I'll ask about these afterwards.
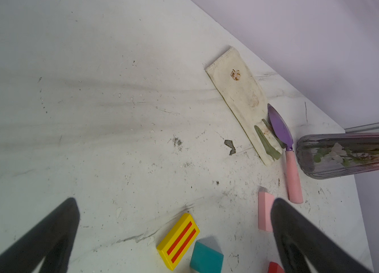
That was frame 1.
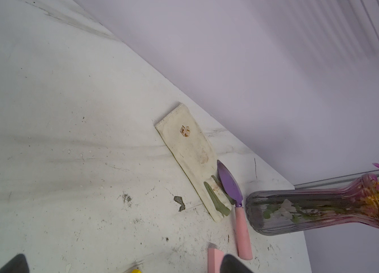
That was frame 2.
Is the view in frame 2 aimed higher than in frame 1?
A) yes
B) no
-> A
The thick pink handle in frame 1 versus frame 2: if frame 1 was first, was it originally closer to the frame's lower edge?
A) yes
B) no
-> B
